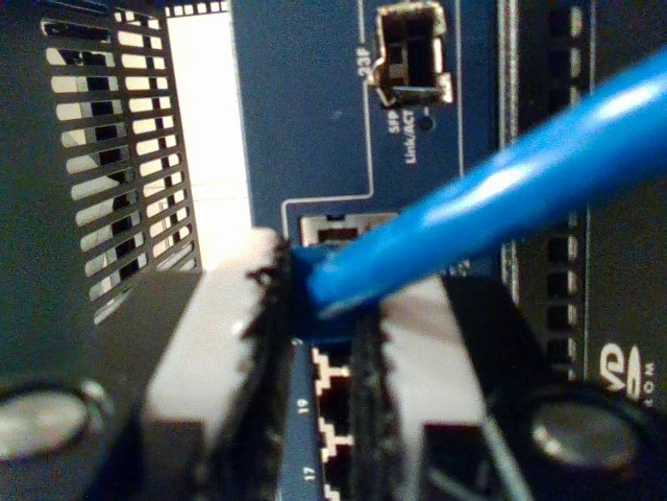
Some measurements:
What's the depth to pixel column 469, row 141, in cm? About 11.2 centimeters.
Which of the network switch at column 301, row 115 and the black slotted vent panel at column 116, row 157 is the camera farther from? The black slotted vent panel.
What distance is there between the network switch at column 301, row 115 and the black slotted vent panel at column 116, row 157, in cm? About 33.5 centimeters.
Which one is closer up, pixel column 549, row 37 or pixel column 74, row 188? Pixel column 549, row 37.
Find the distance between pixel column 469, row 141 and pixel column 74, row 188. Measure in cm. About 30.3 centimeters.
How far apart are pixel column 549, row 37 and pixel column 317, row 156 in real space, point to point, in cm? About 4.3 centimeters.
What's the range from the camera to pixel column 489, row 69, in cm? About 10.9 centimeters.
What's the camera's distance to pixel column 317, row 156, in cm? About 11.5 centimeters.
